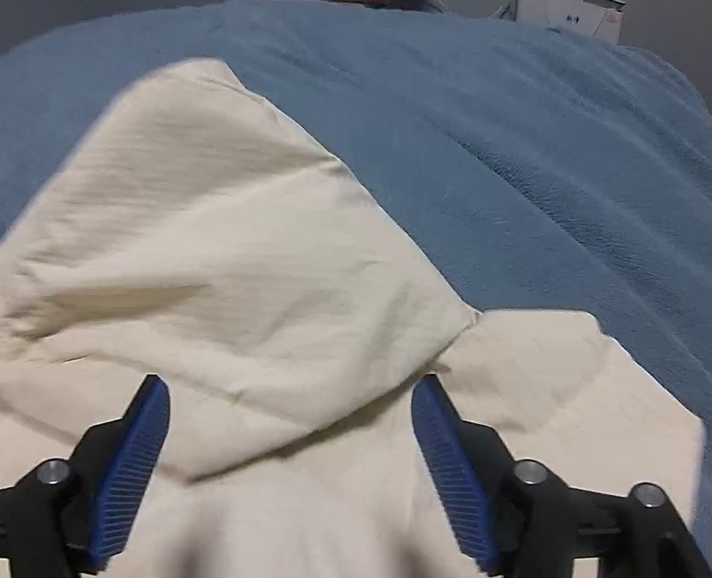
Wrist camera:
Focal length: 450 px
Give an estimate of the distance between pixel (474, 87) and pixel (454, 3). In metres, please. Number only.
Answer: 1.070
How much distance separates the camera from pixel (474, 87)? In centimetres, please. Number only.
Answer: 48.8
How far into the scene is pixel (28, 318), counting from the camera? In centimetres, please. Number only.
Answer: 19.9
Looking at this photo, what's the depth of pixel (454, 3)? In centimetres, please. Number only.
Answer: 126.0
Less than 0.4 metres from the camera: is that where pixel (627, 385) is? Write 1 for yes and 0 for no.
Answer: 1
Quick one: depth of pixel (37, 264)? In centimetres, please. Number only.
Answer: 20.1
